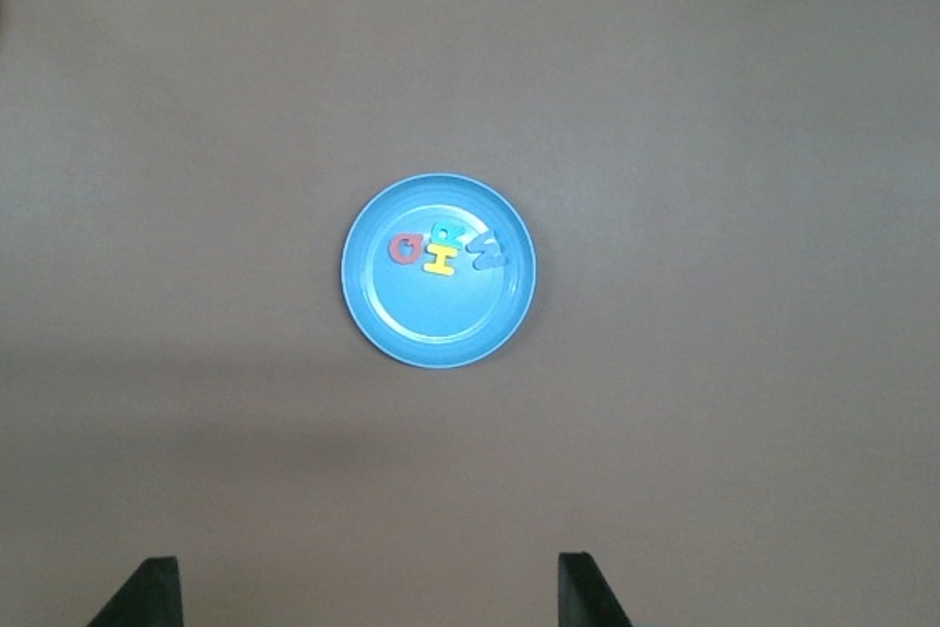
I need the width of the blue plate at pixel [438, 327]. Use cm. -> About 20.0 cm.
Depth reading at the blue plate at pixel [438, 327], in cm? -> 67.6 cm, roughly.
